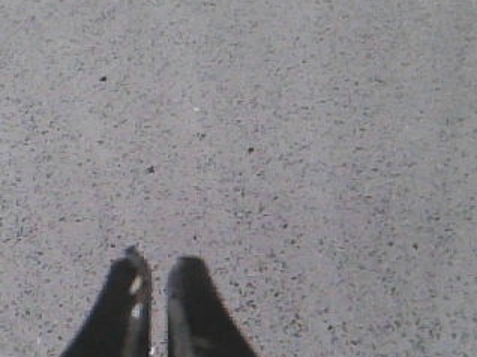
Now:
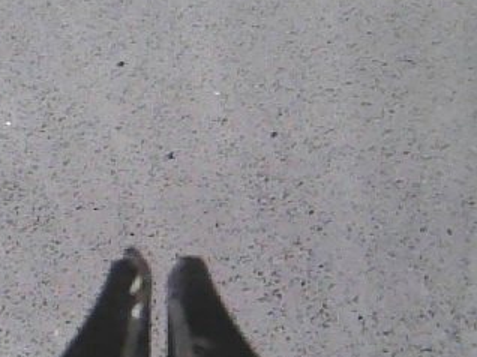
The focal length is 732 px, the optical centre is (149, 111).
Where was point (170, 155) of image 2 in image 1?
[150, 169]
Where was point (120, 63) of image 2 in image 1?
[103, 78]
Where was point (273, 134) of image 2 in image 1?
[250, 149]
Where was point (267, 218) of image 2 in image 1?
[244, 231]
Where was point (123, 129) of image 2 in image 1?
[105, 143]
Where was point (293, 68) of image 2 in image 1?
[269, 86]
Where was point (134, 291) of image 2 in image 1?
on the gripper
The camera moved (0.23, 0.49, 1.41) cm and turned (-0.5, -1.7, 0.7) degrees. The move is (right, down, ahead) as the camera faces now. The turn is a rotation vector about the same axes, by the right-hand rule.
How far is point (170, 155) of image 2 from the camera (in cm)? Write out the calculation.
Same point in image 1: (150, 169)
Lens distortion: small
With the camera's turn undone = (150, 169) rotated by (0.5, 1.7, -0.7) degrees = (172, 162)
Parallax in y = 162 - 155 = 7 px, too small to triangulate
Depth ≈ 42.1 cm
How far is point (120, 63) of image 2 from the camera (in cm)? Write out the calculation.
Same point in image 1: (103, 78)
Lens distortion: small
With the camera's turn undone = (103, 78) rotated by (0.5, 1.7, -0.7) degrees = (124, 72)
Parallax in y = 72 - 63 = 9 px, too small to triangulate
Depth ≈ 48.6 cm
